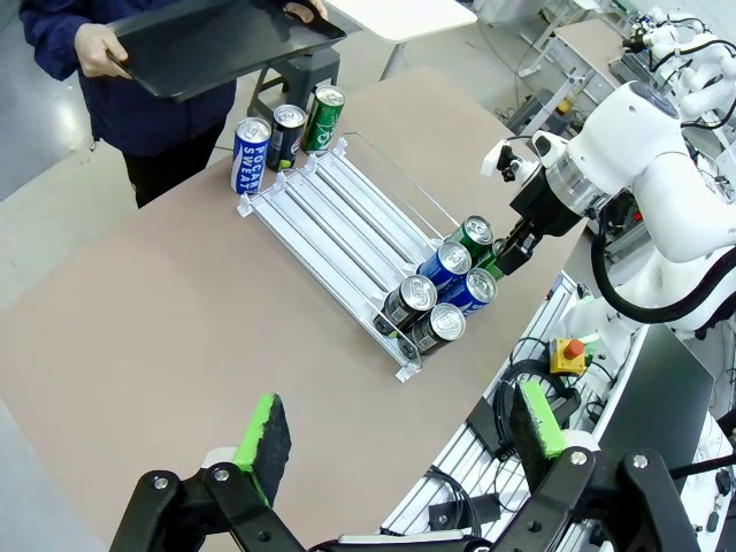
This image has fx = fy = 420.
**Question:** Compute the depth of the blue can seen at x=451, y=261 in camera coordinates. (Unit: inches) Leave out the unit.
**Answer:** 22.1

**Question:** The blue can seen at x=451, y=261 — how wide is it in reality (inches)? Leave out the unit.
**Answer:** 2.6

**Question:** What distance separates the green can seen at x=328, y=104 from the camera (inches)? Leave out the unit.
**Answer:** 24.7

